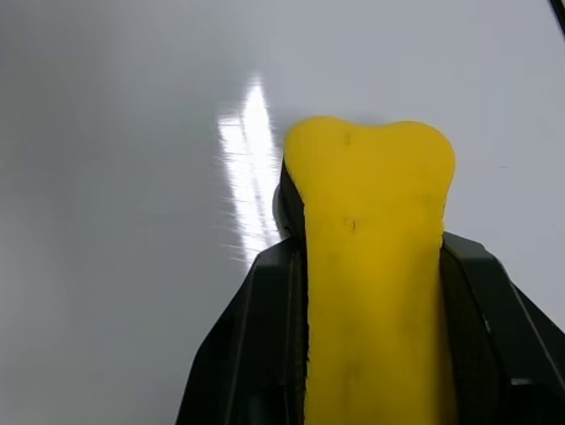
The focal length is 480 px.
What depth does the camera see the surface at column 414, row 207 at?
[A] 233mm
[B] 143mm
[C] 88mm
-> C
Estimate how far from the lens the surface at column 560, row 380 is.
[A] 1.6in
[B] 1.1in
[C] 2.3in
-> C
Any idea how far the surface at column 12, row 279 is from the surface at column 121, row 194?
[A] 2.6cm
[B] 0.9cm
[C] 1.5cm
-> A
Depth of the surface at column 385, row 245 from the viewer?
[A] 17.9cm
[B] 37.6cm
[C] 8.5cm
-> C
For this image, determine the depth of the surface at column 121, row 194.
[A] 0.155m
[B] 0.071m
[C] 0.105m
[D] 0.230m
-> C
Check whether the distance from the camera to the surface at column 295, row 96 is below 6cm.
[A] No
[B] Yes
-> A
